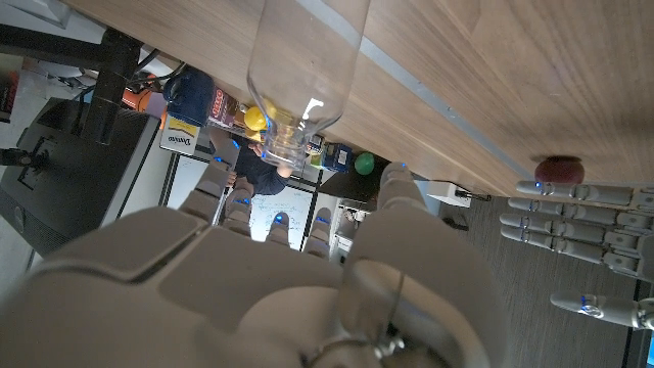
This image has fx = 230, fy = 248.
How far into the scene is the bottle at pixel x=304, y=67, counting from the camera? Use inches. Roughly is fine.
5 in

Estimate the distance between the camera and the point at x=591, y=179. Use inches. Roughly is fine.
16 in

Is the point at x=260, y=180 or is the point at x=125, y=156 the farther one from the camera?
The point at x=260, y=180

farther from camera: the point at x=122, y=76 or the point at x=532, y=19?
The point at x=122, y=76

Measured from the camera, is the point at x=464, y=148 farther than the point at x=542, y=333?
No

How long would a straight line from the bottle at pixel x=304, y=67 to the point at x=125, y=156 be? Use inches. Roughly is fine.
23 in

